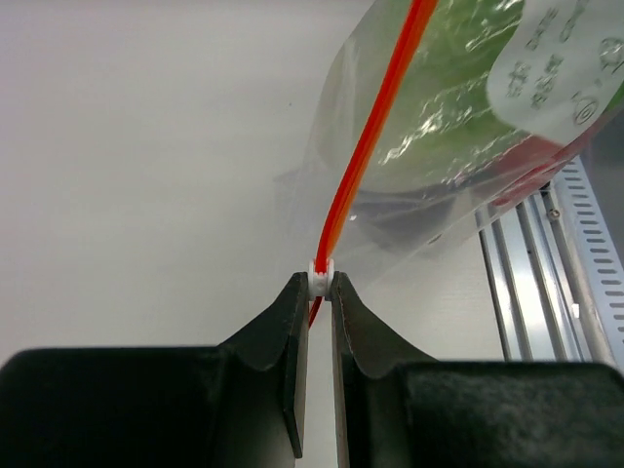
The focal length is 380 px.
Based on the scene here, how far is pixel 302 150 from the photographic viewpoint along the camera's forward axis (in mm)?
425

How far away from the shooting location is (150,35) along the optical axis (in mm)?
516

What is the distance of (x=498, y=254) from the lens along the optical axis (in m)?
0.370

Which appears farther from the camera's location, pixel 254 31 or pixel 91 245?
pixel 254 31

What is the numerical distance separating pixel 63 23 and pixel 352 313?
641mm

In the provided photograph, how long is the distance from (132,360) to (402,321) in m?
0.325

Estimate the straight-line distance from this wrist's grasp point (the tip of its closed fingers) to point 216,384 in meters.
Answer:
0.111

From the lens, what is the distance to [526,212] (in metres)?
0.394

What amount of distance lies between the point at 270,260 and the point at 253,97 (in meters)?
0.218

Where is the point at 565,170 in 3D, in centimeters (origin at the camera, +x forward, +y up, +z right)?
(41.9, 7.2, 27.6)

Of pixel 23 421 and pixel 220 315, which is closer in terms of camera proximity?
pixel 23 421

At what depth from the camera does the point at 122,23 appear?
52.8cm

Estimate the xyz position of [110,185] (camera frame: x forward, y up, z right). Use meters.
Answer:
(0.399, 0.052, -0.218)

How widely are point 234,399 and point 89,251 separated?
1.249 feet

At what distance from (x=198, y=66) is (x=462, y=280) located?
410 mm

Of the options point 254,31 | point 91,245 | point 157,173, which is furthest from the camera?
point 254,31

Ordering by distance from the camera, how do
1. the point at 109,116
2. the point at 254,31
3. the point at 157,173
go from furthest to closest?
the point at 254,31 > the point at 109,116 > the point at 157,173

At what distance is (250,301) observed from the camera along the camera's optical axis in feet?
1.126

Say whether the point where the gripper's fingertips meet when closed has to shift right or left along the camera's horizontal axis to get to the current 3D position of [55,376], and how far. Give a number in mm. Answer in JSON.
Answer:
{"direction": "left", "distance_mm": 24}

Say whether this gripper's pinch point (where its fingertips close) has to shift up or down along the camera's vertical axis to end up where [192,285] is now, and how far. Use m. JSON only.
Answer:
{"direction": "down", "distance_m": 0.027}

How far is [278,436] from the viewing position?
6.6cm

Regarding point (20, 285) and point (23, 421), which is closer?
point (23, 421)

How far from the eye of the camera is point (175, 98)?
46.0 centimetres

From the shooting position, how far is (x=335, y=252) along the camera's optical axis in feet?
1.201

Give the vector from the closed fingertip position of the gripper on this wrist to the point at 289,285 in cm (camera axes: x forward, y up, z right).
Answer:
(-1.9, 0.2, -1.0)

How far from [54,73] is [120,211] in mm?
244

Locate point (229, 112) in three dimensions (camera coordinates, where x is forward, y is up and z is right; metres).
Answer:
(0.450, 0.145, -0.104)
